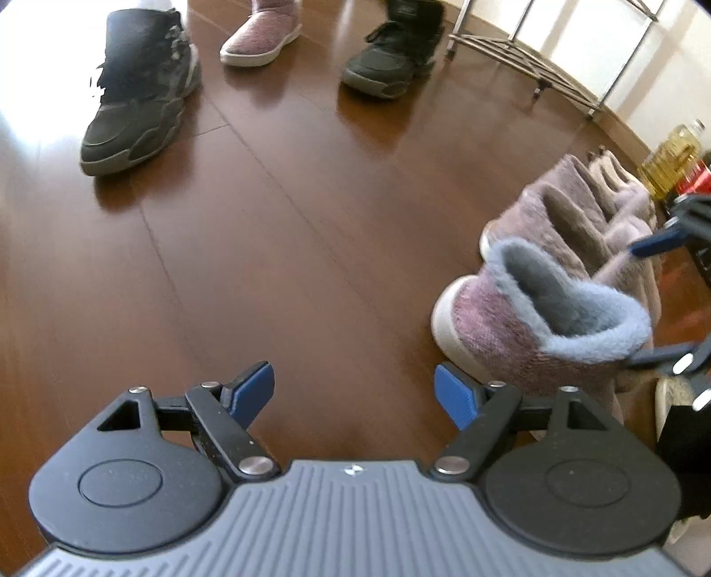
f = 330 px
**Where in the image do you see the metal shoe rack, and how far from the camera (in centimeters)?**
[534, 57], 76.1 centimetres

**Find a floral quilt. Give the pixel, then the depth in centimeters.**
There isn't a floral quilt in this view.

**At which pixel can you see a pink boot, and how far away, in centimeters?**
[262, 34], 41.7 centimetres

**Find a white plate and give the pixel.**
I can't answer that: there isn't a white plate in the photo.

